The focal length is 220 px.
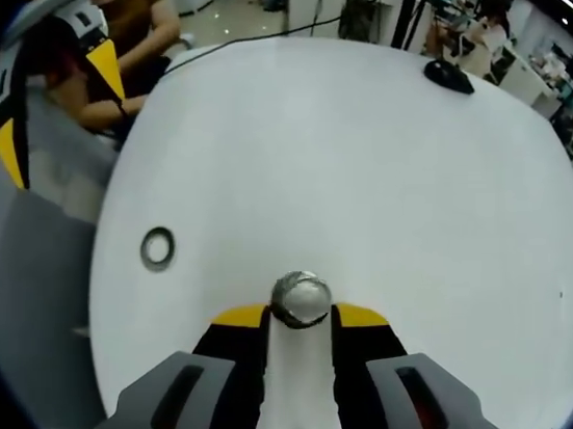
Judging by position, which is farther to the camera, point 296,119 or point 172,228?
point 296,119

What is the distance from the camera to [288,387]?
11.3 cm

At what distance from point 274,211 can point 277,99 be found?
132mm

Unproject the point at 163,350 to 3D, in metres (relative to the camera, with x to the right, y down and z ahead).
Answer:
(-0.091, 0.100, 0.121)

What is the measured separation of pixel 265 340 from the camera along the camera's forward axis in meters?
0.09

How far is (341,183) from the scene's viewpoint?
0.562 feet

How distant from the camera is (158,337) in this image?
0.12 metres

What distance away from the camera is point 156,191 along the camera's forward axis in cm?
17.2

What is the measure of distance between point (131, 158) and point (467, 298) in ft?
1.15

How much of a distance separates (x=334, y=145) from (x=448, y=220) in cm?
12.4

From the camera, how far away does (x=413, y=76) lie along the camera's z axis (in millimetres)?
247

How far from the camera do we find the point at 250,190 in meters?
0.17

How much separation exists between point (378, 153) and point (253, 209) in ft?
0.40

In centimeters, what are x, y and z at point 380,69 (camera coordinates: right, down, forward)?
(13.4, -21.0, 24.8)

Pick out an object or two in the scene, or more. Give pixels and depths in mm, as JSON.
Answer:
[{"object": "bolt", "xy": [301, 301], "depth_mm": 76}]

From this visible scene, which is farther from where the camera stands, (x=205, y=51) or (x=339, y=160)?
(x=205, y=51)

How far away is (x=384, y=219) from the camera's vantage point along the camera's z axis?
15.8 centimetres

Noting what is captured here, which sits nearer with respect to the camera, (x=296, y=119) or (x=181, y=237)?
(x=181, y=237)
